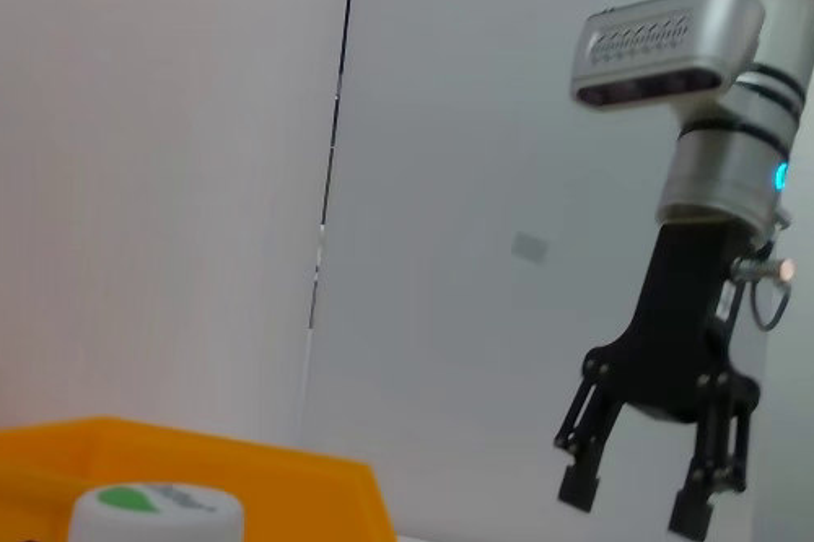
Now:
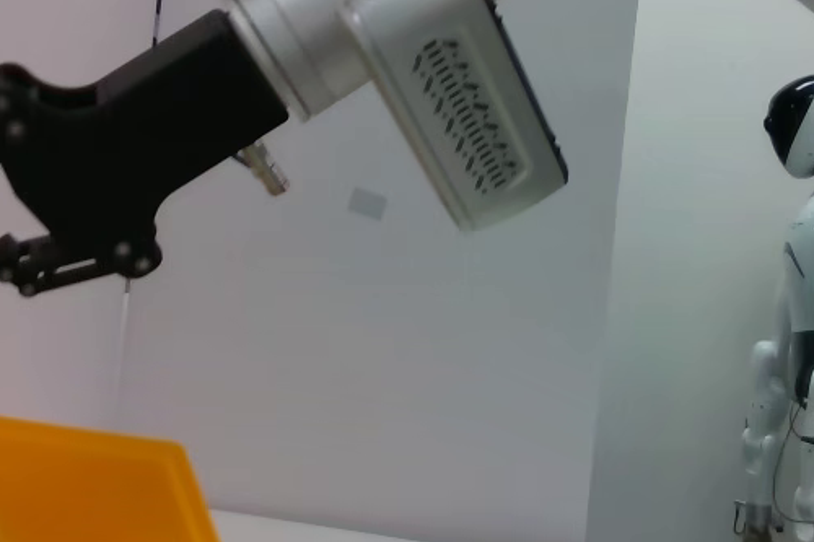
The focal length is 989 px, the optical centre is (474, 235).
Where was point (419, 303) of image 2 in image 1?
[578, 342]
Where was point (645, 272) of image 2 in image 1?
[809, 315]
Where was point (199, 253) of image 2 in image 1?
[375, 291]
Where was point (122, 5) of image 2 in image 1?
[311, 67]
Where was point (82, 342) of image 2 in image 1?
[272, 372]
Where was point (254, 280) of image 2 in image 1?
[424, 318]
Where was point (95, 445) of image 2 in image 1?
[294, 462]
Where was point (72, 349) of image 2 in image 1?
[264, 378]
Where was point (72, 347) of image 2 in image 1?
[264, 376]
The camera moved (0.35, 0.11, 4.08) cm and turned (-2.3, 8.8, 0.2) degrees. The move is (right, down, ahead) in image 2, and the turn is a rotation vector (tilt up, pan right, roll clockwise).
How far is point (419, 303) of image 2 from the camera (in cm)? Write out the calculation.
Match in image 1: (578, 342)
Lens distortion: small
With the camera's turn undone = (578, 342) rotated by (2.3, -8.8, -0.2) degrees = (426, 301)
Disparity in x = 426 − 419 = 7 px, too small to triangulate
Depth by eye ≈ 79.3 cm
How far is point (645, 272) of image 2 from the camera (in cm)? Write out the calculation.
Match in image 1: (809, 315)
Lens distortion: small
With the camera's turn undone = (809, 315) rotated by (2.3, -8.8, -0.2) degrees = (646, 272)
Disparity in x = 646 − 645 = 1 px, too small to triangulate
Depth by eye ≈ 247.5 cm
